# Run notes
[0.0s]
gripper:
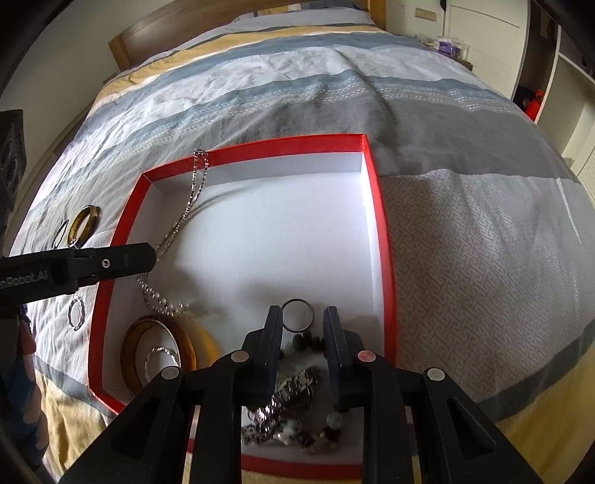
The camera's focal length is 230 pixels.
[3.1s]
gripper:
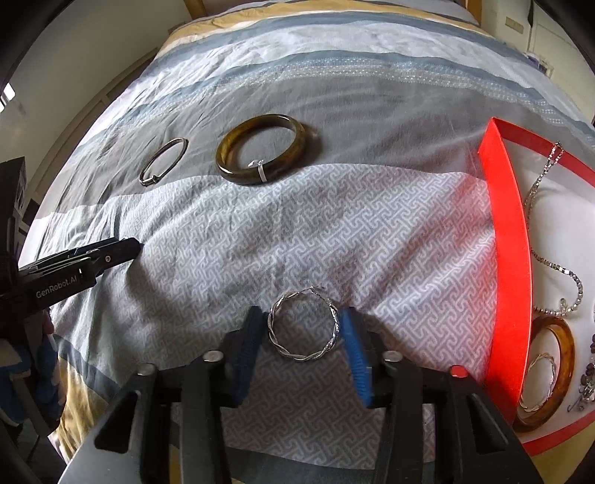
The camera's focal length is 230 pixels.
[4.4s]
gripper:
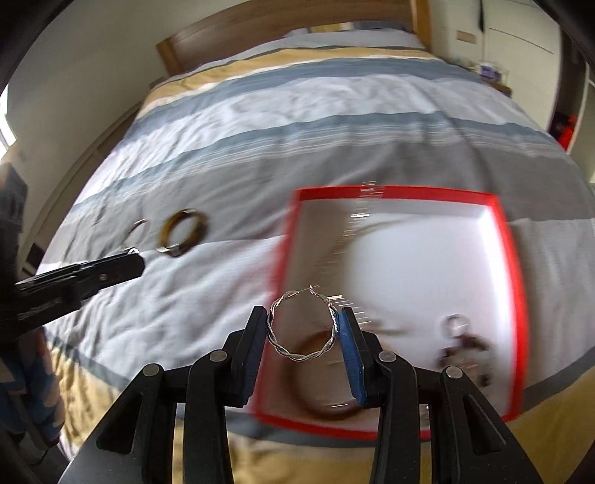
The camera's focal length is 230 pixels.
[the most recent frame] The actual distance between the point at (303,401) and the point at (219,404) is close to 125 mm.
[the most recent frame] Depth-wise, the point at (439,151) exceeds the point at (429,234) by 60 mm.
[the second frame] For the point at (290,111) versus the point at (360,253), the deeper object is the point at (290,111).
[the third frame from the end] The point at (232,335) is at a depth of 136 mm.
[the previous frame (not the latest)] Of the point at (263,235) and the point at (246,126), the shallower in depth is the point at (263,235).
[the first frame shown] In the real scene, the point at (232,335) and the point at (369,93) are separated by 312 mm, point to point.
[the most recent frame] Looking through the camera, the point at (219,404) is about 56 mm away.
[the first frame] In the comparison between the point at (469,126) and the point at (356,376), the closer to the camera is the point at (356,376).
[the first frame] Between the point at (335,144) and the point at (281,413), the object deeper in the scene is the point at (335,144).
